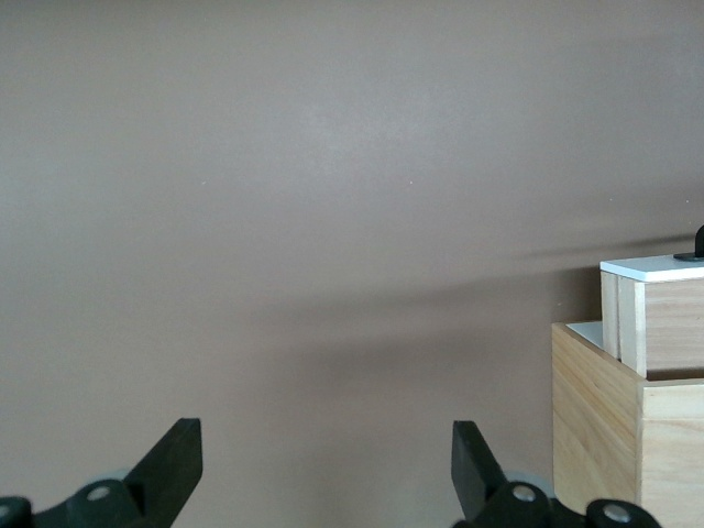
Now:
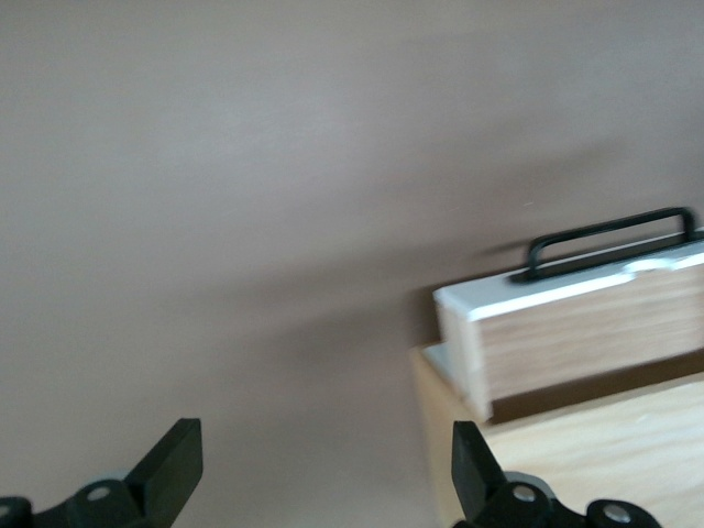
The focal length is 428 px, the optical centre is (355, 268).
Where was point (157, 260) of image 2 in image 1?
[349, 213]
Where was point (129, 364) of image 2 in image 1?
[311, 296]
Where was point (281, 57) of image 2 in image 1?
[478, 52]
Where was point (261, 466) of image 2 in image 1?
[401, 405]
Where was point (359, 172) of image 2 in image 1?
[530, 157]
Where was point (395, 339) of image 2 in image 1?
[539, 312]
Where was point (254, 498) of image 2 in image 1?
[391, 432]
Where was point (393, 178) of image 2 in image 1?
[560, 166]
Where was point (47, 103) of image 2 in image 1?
[290, 79]
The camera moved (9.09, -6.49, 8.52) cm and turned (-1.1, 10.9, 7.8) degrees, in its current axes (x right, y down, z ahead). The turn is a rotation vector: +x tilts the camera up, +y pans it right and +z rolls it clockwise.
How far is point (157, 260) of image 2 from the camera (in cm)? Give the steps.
Same point in image 1: (349, 213)
Lens distortion: small
Corrected for the turn = (349, 213) rotated by (1.1, -10.9, -7.8) degrees = (258, 210)
Shift in x = 258 − 157 = 101 px
Pixels from centre = 258 − 355 = -97 px
Depth = (focal length × move right − pixels from centre × move ahead) ÷ shift = (428 × 9.09 − (-97) × 8.52) ÷ 101 = (3890.52 − (-826.44)) ÷ 101 = 4716.96 ÷ 101 = 46.7 cm
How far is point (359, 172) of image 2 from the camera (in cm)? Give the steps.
Same point in image 1: (530, 157)
Lens distortion: small
Corrected for the turn = (530, 157) rotated by (1.1, -10.9, -7.8) degrees = (426, 138)
Shift in x = 426 − 359 = 67 px
Pixels from centre = 426 − 355 = 71 px
Depth = (focal length × move right − pixels from centre × move ahead) ÷ shift = (428 × 9.09 − 71 × 8.52) ÷ 67 = (3890.52 − 604.92) ÷ 67 = 3285.6 ÷ 67 = 49.0 cm
